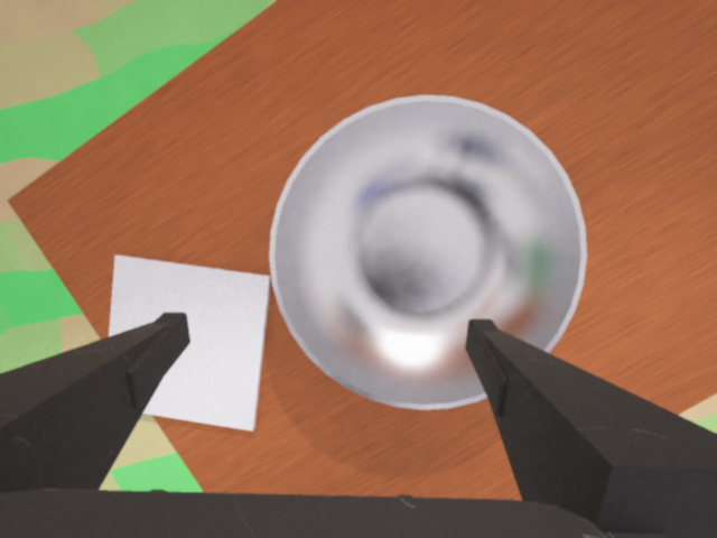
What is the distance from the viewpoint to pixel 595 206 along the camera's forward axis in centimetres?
25.1

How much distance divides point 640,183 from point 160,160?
0.999 feet

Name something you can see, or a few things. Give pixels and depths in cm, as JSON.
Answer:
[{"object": "tile", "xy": [216, 334], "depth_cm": 26.9}, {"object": "bowl", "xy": [424, 247], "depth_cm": 25.6}]

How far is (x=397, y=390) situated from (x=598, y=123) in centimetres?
20.2

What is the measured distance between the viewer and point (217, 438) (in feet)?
0.919

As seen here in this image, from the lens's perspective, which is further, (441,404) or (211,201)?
(211,201)

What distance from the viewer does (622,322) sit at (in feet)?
0.838

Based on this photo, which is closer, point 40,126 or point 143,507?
point 143,507

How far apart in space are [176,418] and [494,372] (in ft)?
0.803

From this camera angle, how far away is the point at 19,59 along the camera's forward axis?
0.269 m

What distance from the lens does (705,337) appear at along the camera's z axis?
253 millimetres

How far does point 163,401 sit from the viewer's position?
0.904ft

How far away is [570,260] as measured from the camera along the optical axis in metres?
0.219

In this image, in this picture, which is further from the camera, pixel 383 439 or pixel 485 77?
pixel 383 439

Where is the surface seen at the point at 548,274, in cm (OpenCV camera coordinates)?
(10.8, 0.3, 23.1)

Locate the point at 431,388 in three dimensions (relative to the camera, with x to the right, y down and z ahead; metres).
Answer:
(0.043, 0.069, 0.235)

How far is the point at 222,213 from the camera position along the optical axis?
0.878 ft

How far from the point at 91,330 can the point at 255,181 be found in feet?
0.510
